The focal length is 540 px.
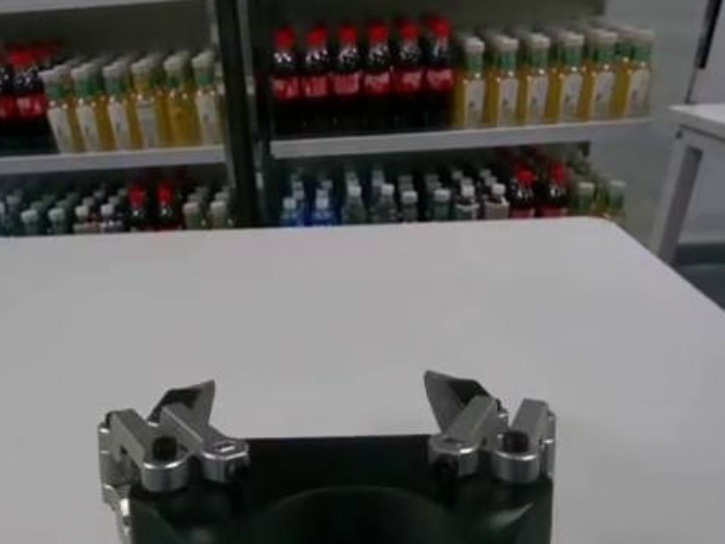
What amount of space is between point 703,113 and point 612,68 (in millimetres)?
246

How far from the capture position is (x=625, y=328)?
0.42 metres

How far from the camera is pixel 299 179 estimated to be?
1477 millimetres

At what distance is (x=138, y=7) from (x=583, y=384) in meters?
1.48

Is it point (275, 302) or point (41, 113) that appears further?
point (41, 113)

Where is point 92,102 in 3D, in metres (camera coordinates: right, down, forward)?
(-0.638, -0.401, 1.206)

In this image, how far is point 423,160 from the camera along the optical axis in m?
1.52

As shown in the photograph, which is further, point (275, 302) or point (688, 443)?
point (275, 302)

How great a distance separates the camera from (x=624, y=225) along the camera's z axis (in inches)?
55.35

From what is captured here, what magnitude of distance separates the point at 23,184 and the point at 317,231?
51.75 inches

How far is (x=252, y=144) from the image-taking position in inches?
46.16

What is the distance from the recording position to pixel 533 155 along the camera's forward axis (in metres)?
1.45

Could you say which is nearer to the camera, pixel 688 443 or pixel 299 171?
pixel 688 443

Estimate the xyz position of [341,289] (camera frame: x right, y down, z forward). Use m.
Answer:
(-0.020, 0.016, 0.469)

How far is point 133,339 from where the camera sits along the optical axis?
1.331 feet

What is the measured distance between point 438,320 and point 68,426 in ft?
0.90

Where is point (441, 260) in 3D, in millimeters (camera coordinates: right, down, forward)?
(73, -11, 518)

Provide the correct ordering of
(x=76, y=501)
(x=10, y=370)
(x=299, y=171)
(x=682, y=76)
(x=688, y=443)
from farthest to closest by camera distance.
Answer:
(x=299, y=171) > (x=682, y=76) > (x=10, y=370) > (x=688, y=443) > (x=76, y=501)

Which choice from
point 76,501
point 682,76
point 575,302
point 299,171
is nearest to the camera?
point 76,501

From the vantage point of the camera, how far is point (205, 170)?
1.47 meters

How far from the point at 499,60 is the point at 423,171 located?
1.190 ft

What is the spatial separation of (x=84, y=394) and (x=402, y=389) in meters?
0.21

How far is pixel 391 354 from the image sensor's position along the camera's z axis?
389 millimetres
